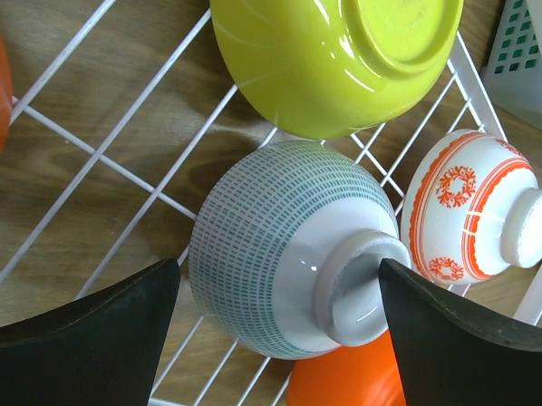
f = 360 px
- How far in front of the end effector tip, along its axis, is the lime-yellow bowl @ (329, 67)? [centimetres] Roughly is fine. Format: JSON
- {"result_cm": 4}
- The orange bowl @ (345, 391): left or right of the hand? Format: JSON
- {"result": "right"}
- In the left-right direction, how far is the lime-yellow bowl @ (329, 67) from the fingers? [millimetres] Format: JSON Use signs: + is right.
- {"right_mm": 20}
